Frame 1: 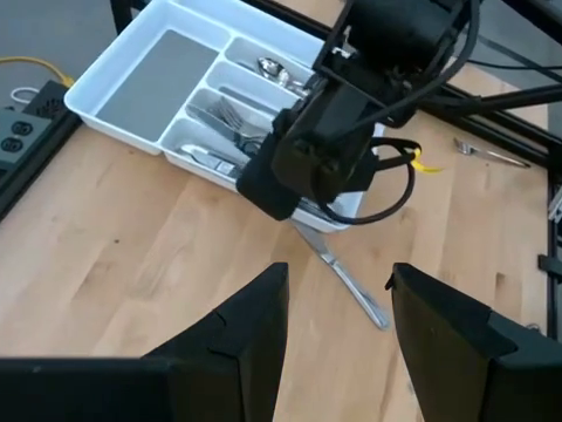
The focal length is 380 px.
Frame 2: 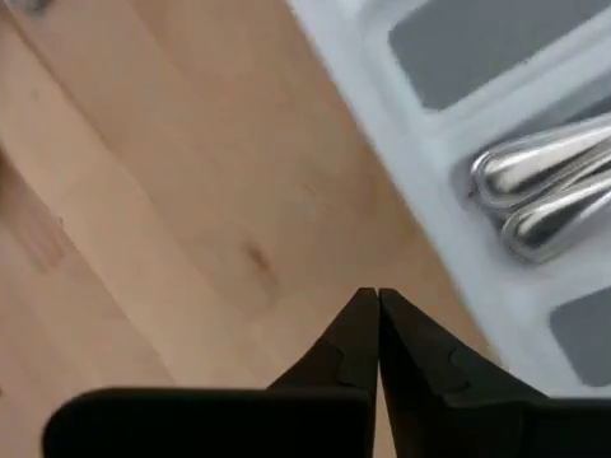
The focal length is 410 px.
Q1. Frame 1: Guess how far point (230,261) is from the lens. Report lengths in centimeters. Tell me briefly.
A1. Looks like 48.3 centimeters.

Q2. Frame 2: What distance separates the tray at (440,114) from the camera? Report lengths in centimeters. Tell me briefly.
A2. It's roughly 14.0 centimeters from the lens.

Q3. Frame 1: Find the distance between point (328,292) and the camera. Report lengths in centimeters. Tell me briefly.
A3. It's 49.1 centimeters away.

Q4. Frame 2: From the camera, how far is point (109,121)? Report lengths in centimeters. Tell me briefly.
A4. Its depth is about 18.4 centimeters.

